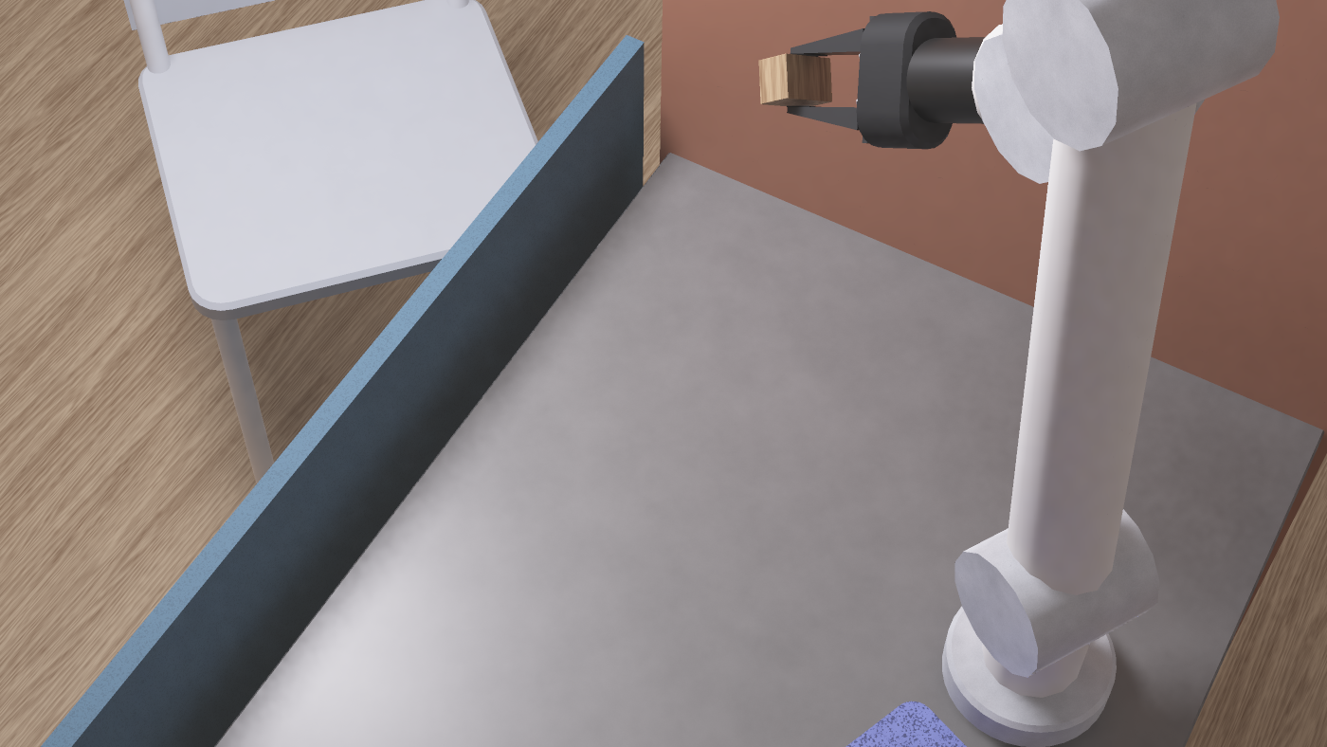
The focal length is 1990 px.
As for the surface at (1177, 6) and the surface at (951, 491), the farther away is the surface at (951, 491).
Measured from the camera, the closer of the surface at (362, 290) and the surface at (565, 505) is the surface at (565, 505).
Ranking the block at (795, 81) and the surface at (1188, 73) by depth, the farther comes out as the block at (795, 81).
